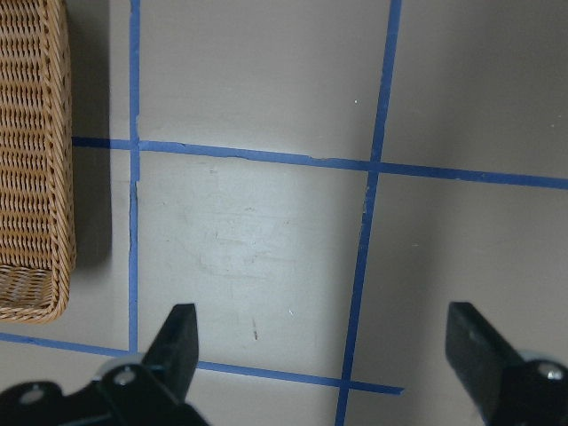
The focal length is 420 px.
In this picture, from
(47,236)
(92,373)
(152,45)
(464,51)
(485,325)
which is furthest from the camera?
(92,373)

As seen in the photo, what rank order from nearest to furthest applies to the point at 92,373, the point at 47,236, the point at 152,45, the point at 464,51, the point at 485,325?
the point at 485,325 → the point at 464,51 → the point at 152,45 → the point at 47,236 → the point at 92,373

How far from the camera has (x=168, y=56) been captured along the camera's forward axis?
0.394m

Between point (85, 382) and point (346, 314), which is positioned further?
point (85, 382)

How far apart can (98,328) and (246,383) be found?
0.176 m

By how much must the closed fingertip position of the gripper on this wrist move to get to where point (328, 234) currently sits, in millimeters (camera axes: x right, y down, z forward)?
(26, -15, 258)

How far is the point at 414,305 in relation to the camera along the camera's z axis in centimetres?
42.5

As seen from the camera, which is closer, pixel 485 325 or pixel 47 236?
pixel 485 325

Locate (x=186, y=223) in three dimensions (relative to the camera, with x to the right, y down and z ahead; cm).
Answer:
(-10.8, 1.2, 42.9)

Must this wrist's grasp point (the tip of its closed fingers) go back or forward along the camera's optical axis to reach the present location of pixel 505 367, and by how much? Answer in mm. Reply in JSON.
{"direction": "back", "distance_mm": 53}

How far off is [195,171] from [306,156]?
0.112m

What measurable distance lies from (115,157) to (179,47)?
0.417 feet

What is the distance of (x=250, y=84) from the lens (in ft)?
1.289

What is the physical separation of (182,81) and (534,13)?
0.321m

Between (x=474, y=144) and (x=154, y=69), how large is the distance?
31.0 cm

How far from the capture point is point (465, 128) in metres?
0.383

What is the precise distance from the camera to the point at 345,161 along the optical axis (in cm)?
40.0

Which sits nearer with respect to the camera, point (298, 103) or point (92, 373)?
point (298, 103)

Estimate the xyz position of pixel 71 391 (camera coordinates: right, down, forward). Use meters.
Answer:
(-0.259, 0.212, 0.487)

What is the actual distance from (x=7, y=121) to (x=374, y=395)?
46.6 cm

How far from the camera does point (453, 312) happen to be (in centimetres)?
13.8

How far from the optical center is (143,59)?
397mm

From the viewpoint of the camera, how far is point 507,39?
1.194 ft

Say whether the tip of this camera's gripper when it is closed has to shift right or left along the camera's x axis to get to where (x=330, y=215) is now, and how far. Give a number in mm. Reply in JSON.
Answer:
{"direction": "right", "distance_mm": 28}

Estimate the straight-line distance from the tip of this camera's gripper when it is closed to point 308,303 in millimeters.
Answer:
282

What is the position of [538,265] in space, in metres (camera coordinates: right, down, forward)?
(0.241, 0.053, 0.404)

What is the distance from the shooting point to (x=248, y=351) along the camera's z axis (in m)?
0.454
